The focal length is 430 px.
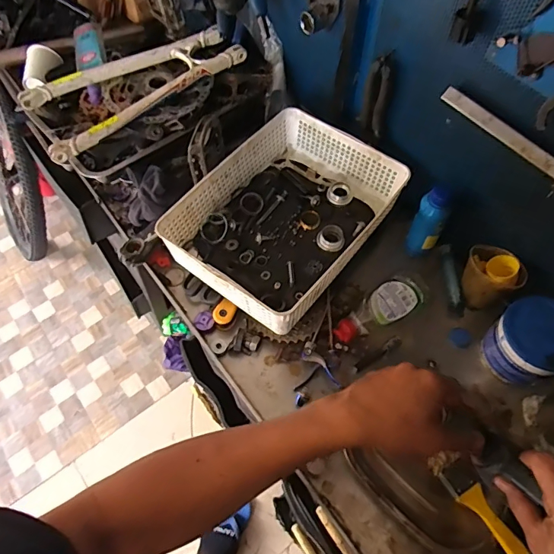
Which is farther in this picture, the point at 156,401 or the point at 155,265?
the point at 156,401

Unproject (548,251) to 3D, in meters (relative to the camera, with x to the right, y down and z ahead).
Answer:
(0.374, -0.035, 0.588)

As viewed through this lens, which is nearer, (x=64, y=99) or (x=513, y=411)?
(x=513, y=411)

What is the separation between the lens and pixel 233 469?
0.36 meters

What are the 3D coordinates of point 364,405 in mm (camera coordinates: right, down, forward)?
(80, 118, 389)

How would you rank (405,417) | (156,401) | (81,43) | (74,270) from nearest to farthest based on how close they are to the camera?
(405,417) → (81,43) → (156,401) → (74,270)

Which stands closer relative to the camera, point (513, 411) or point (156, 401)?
point (513, 411)

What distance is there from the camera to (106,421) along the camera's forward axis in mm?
1409

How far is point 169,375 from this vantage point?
4.900 ft

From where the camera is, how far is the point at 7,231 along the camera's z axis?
178.2 cm

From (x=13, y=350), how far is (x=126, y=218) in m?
1.10

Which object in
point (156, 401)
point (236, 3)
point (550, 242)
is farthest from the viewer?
point (156, 401)

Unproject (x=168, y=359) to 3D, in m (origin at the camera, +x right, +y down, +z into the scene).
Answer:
(-0.340, 0.259, 1.338)

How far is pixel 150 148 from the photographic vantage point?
71.6 centimetres

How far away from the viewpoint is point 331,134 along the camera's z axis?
0.71 meters

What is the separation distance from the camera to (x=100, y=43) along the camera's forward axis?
2.602 feet

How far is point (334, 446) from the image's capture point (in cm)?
37.9

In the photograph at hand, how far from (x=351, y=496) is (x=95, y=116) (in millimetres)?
762

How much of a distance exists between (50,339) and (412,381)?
150.1 centimetres

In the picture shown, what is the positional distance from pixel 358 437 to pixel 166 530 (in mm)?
176

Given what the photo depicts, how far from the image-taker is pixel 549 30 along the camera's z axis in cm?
41.8

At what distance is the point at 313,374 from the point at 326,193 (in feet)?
0.99

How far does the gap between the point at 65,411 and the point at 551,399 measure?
1393 millimetres
